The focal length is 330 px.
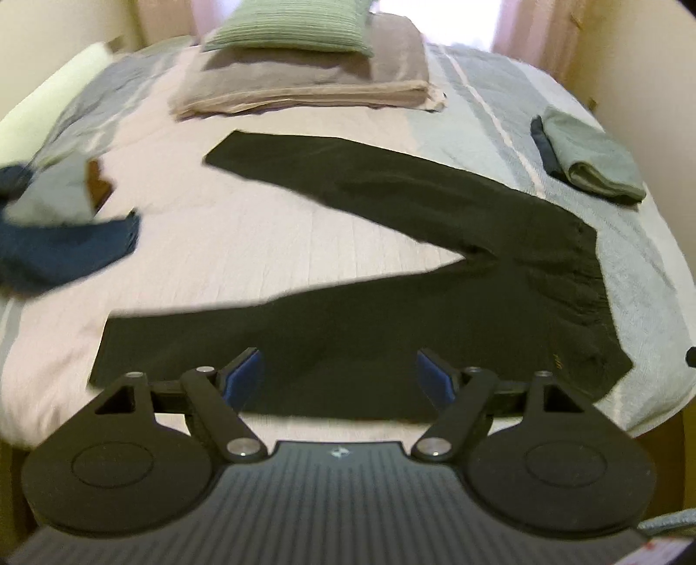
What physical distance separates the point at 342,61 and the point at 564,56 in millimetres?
1571

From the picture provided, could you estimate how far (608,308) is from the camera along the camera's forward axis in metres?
0.40

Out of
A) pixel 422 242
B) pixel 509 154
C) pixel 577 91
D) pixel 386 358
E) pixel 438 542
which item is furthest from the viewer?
pixel 577 91

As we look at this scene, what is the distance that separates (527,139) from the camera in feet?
2.18

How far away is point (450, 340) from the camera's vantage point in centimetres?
38.2

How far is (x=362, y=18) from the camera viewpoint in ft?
1.95

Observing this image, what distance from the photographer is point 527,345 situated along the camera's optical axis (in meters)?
0.37

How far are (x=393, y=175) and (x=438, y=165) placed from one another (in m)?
0.11

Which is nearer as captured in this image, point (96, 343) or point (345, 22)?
point (96, 343)

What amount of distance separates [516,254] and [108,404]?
0.53m

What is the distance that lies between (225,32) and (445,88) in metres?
0.61

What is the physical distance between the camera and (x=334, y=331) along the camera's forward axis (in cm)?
39.8

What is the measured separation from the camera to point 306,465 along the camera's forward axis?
5.5 centimetres

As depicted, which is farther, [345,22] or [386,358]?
[345,22]

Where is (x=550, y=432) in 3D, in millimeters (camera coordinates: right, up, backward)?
(47, -36, -56)

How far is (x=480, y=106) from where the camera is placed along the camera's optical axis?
0.73 metres

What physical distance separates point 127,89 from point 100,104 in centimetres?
11.7

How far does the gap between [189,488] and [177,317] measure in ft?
1.36

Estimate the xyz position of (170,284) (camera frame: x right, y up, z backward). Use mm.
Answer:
(-259, -15, -437)

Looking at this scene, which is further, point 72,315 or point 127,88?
point 127,88

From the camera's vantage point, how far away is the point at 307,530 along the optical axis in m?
0.04

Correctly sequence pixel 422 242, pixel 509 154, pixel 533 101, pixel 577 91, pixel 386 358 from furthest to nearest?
pixel 577 91
pixel 533 101
pixel 509 154
pixel 422 242
pixel 386 358

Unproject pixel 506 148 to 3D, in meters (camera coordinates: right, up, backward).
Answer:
(0.370, 0.287, -0.635)
